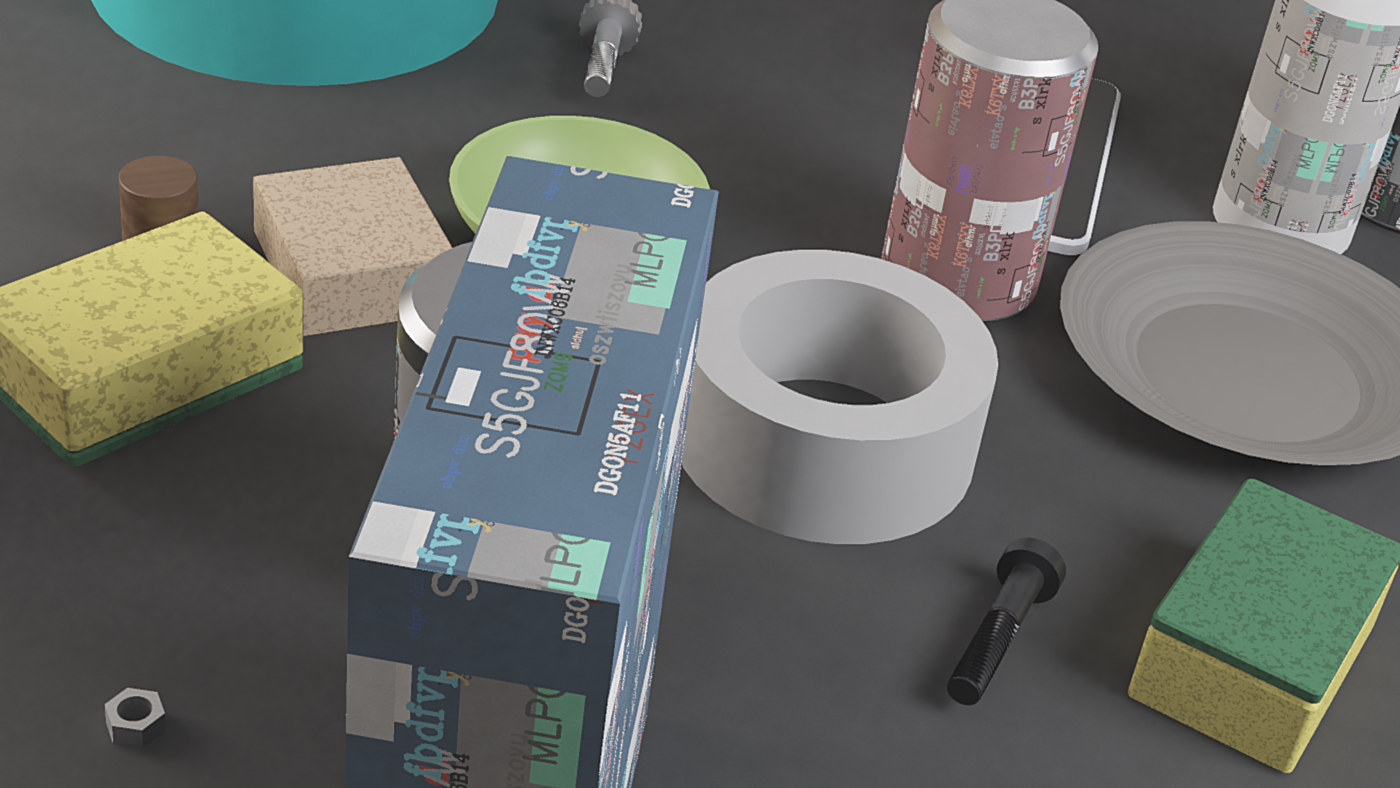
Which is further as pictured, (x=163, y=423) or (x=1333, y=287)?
(x=1333, y=287)

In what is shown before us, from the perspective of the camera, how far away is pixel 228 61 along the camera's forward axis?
38.26 inches

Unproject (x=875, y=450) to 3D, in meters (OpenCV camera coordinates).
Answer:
(0.060, 0.019, 0.751)

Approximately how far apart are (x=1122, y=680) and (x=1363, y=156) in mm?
307

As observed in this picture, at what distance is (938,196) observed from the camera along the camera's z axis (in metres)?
0.858

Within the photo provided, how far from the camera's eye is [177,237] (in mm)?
814

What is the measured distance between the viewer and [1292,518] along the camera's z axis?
0.754 m

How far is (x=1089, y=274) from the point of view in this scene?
2.935 ft

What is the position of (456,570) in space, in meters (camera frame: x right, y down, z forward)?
(-0.050, 0.037, 0.452)

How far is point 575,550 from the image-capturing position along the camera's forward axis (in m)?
0.461

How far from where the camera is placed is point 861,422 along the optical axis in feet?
2.475

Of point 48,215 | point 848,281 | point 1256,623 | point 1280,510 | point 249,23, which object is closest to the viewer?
point 1256,623

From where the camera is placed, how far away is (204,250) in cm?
81.0

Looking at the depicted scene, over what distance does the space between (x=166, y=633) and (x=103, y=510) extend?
6.5 cm

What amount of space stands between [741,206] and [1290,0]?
244mm

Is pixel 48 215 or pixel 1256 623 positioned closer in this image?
pixel 1256 623

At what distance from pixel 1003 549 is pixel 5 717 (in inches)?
13.55
